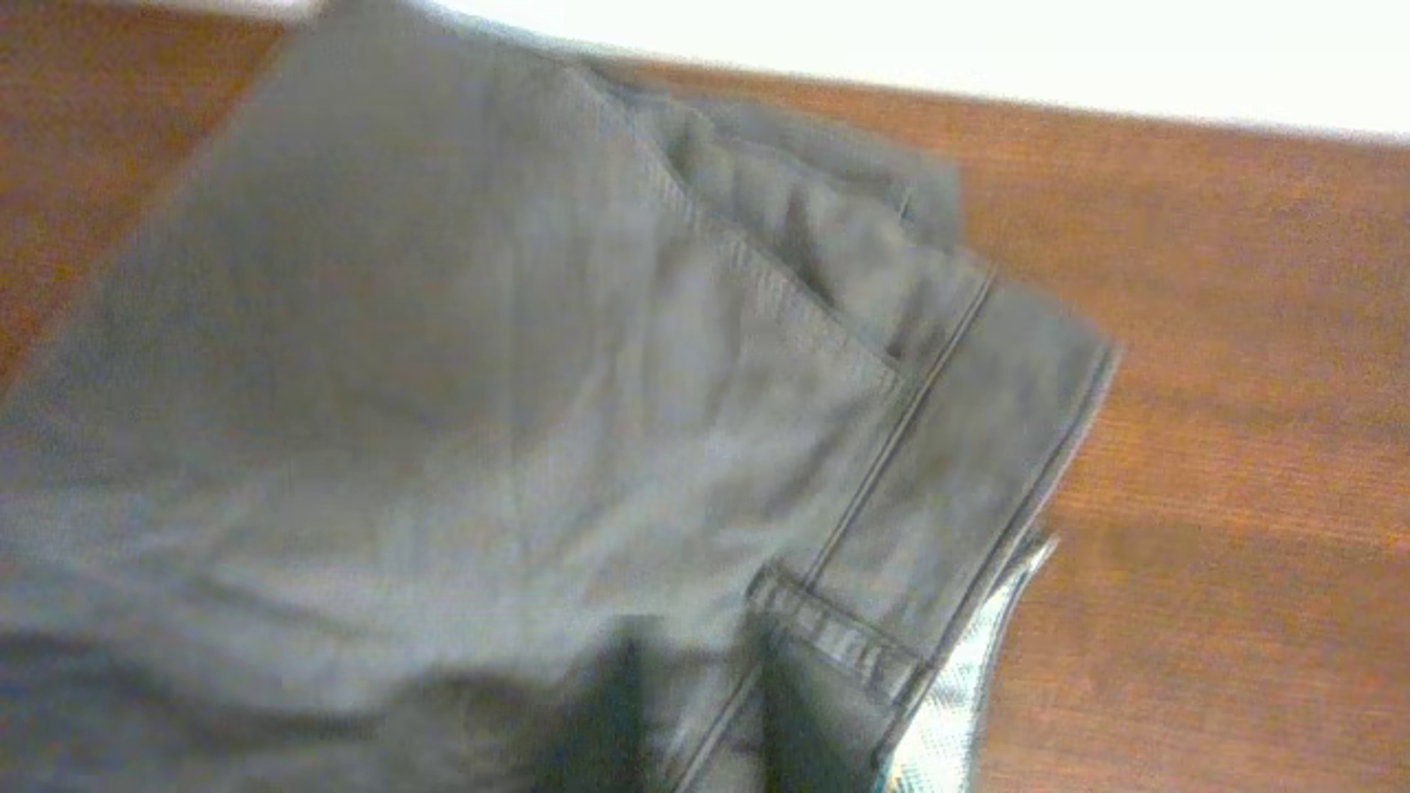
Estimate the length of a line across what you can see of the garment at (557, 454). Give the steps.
True size ≈ 22.0 cm
Opposite edges: (557, 56), (557, 712)
Apparent size = 712 - 56 = 656 px
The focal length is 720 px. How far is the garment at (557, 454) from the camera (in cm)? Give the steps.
Distance = focal length * true size / apparent size = 720 * 22.0 / 656 = 24.1 cm
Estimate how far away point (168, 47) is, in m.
0.261
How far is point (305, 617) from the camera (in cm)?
20.5
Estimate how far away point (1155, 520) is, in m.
0.218
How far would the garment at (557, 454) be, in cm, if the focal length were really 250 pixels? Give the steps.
Distance = focal length * true size / apparent size = 250 * 22.0 / 656 = 8.4 cm
